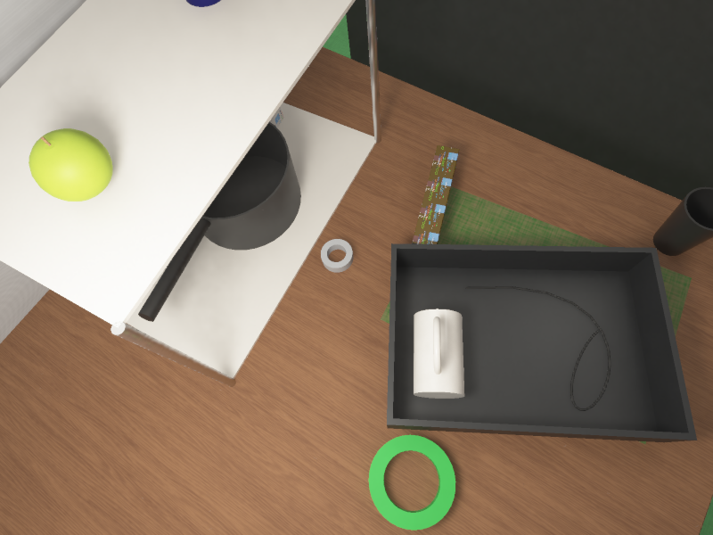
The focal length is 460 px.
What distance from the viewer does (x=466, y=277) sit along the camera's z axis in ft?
2.454

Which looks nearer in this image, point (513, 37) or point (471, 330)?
point (471, 330)

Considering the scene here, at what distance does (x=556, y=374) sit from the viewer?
0.680 m

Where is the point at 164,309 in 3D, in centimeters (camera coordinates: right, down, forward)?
(-31.6, 7.0, 76.4)

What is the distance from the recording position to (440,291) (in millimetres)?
743

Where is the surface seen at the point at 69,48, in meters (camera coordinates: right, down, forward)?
(-0.350, -0.267, 0.566)

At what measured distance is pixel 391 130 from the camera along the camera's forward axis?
87.5 cm

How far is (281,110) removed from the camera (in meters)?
0.879

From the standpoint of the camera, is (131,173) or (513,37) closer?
(131,173)

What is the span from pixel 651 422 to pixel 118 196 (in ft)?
2.409

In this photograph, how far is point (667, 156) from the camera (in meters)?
1.017

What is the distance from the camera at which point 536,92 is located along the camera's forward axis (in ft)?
3.515

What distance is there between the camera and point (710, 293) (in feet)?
2.335

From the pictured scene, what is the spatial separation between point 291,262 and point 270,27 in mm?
358

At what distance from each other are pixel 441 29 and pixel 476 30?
0.292ft

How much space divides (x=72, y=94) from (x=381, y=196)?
475 mm

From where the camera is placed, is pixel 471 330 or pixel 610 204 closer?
pixel 471 330
